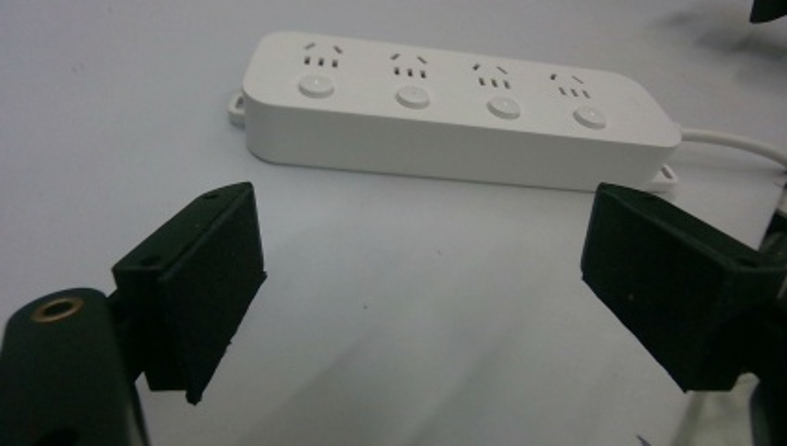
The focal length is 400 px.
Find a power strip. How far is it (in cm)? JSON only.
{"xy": [351, 104], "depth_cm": 16.8}
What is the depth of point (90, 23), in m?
0.246
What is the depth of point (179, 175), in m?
0.170
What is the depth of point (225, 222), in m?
0.082
